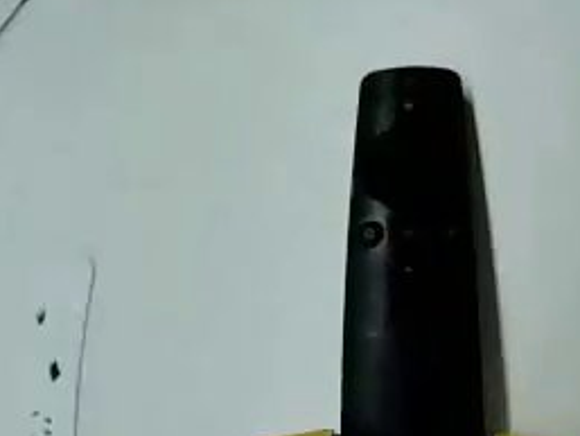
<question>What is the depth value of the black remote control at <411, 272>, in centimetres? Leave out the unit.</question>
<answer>12.7</answer>
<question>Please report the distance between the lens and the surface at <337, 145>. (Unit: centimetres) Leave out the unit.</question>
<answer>19.2</answer>
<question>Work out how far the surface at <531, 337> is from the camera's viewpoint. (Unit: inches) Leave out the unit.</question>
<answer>5.2</answer>
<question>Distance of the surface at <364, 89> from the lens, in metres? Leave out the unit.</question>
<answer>0.161</answer>
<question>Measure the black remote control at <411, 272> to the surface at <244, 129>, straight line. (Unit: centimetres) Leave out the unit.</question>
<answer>12.2</answer>
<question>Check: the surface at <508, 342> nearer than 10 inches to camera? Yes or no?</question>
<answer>Yes.</answer>
